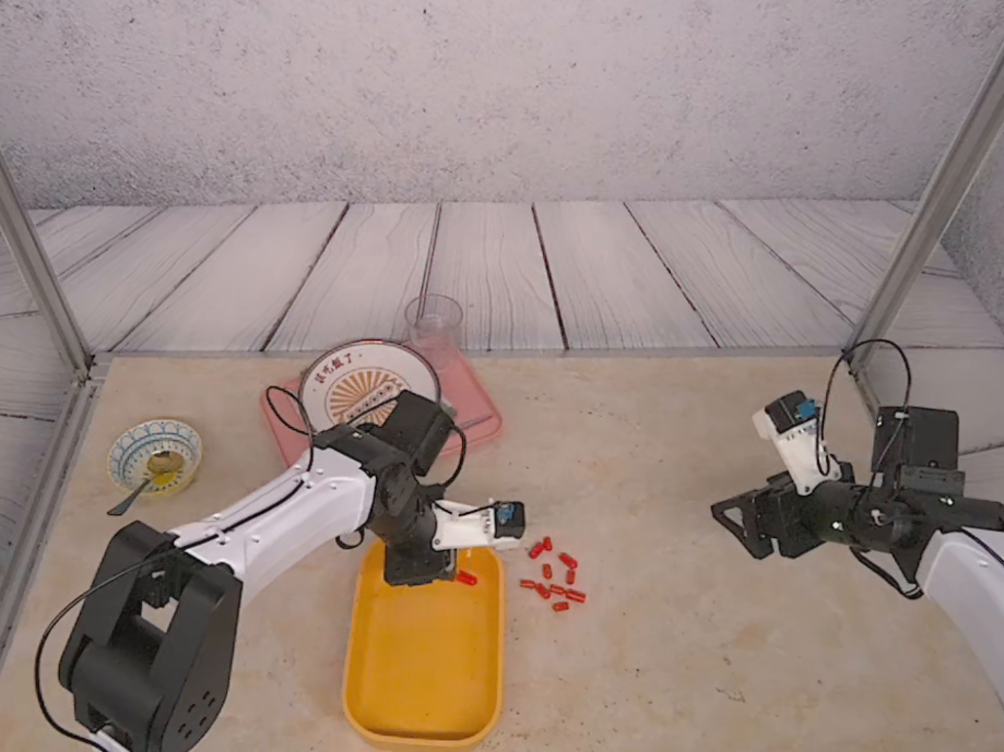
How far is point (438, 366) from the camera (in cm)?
120.8
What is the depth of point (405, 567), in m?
0.823
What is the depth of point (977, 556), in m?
0.566
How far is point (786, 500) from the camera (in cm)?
76.3
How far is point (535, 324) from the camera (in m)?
1.237
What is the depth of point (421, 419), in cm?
76.4
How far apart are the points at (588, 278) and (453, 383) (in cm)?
24.3
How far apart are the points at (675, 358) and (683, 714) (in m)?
0.544
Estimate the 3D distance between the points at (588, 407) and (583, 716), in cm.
44.7
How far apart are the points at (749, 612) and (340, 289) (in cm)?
68.7
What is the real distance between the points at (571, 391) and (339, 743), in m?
0.585
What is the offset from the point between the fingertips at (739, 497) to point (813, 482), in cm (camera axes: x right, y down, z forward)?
3.3, -2.3, -9.6
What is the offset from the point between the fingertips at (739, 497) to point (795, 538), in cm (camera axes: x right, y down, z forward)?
1.5, 2.9, -10.1
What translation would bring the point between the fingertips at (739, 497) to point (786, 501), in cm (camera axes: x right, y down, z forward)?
0.2, -0.7, -10.8
